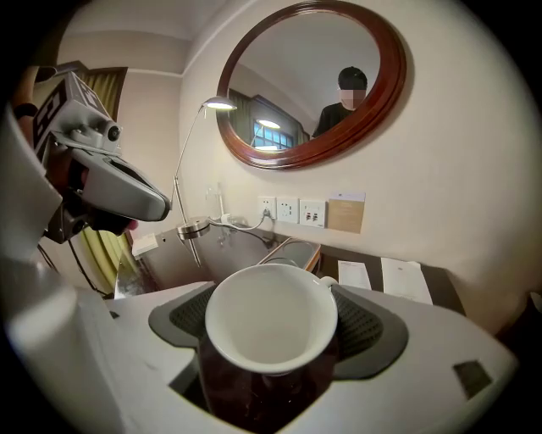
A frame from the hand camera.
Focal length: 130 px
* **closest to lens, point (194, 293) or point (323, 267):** point (194, 293)
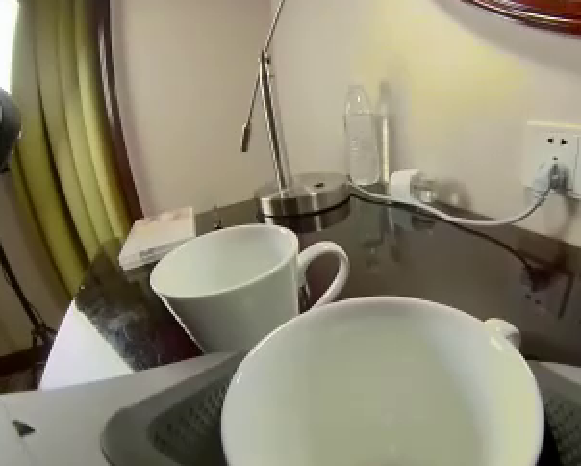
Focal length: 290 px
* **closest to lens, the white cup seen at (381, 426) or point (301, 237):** white cup seen at (381, 426)
